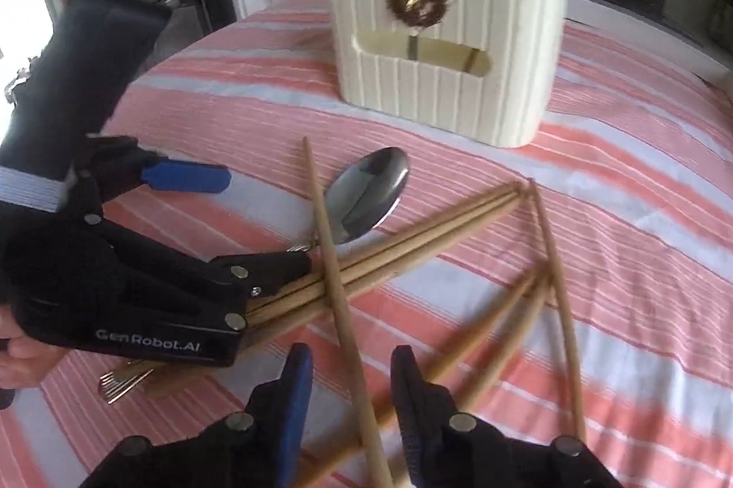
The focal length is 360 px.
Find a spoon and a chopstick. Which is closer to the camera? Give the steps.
Spoon: at (367, 188), depth ≈ 18.0 cm
Chopstick: at (571, 349), depth ≈ 13.2 cm
Comparison: 13.2 < 18.0
Closer: chopstick
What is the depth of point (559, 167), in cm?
20.3
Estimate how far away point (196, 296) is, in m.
0.11
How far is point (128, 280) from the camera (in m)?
0.10
